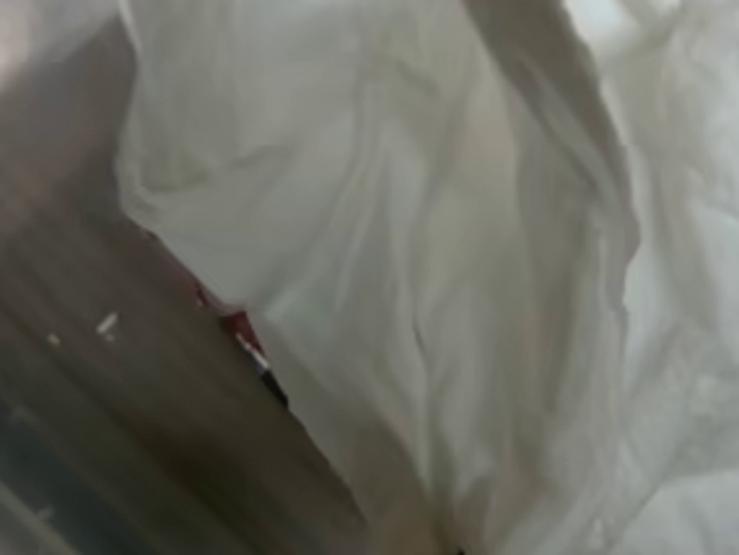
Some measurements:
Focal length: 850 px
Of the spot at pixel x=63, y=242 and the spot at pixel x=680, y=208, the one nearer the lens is the spot at pixel x=680, y=208.
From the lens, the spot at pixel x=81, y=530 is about 0.25 m away.
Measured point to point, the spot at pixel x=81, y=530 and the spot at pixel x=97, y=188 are 0.10 m apart.
